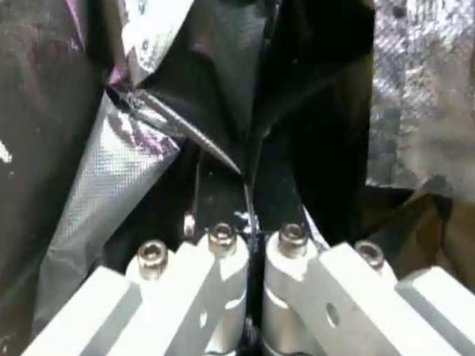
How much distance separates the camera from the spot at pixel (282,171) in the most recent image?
124 mm or so.
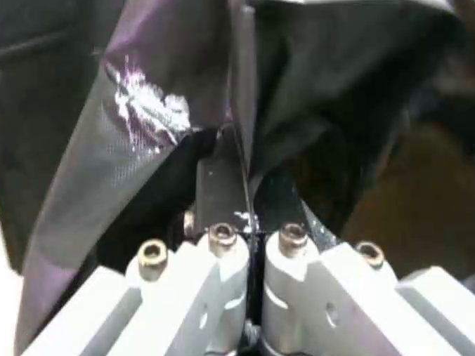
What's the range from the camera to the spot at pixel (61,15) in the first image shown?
Somewhere near 147 mm.
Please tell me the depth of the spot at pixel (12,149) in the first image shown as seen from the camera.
Approximately 151 mm.
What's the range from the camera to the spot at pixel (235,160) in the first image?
Its depth is about 122 mm.
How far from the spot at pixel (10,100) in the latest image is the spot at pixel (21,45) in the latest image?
roughly 37 mm
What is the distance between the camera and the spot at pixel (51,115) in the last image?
The depth is 283 mm.
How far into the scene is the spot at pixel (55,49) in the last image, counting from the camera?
It's about 265 mm away.
